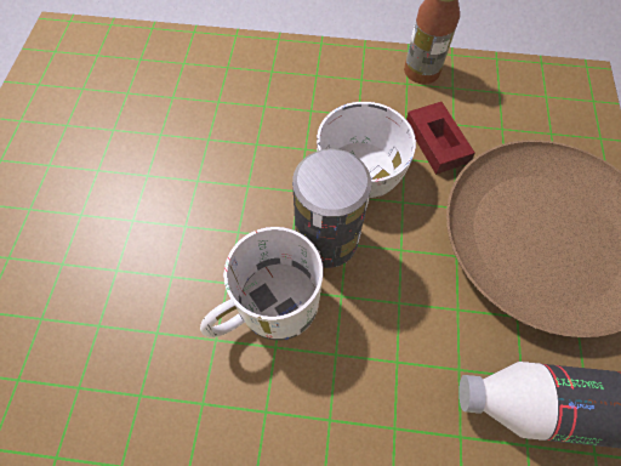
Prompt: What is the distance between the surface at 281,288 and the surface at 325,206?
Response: around 126 millimeters

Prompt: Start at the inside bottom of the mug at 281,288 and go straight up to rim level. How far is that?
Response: around 78 millimeters

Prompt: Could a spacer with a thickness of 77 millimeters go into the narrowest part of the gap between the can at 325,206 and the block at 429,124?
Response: yes

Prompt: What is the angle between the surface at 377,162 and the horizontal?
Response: around 0°

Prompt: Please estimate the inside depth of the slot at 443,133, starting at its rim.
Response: around 20 millimeters

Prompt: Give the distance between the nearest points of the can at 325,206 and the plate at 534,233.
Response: around 89 millimeters

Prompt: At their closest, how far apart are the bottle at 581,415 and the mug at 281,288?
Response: around 141 millimeters

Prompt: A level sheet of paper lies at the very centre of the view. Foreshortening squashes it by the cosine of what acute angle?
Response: around 26°

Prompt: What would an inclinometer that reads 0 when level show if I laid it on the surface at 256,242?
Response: around 89°

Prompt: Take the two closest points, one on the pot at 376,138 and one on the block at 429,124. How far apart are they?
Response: around 32 millimeters

